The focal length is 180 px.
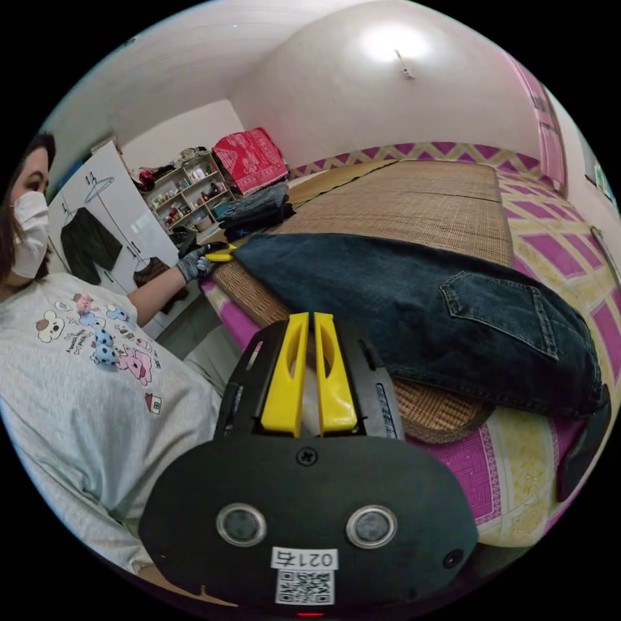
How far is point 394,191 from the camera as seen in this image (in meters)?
0.79

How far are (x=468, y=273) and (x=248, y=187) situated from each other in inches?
139.20

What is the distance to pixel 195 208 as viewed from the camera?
252.1cm

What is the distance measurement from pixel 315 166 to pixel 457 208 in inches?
118.51

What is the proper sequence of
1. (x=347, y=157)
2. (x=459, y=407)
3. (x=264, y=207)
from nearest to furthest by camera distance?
(x=459, y=407) < (x=264, y=207) < (x=347, y=157)

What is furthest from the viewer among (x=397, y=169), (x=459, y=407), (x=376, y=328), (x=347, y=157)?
(x=347, y=157)

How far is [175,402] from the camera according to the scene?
0.33 metres

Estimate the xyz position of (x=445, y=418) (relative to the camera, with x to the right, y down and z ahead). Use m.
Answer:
(0.177, 0.137, 0.183)

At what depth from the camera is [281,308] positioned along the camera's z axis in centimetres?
46.0

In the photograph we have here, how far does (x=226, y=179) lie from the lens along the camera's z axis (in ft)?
8.44

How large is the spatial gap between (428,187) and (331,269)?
85.1 centimetres

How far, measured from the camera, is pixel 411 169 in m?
1.10

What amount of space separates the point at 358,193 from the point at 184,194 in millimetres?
3354

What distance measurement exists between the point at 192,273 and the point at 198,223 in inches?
115.64

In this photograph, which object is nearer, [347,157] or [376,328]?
[376,328]

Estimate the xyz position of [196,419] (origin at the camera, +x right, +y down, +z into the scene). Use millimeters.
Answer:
(-285, 251, 350)

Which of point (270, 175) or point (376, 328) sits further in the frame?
point (270, 175)

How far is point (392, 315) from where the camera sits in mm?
299

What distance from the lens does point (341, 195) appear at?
0.98 meters

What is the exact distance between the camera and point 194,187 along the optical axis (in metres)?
2.43

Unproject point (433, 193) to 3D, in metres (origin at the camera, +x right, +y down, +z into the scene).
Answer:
(0.577, -0.583, 0.641)

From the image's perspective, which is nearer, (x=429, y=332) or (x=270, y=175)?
(x=429, y=332)

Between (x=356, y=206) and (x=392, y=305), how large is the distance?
0.67 metres
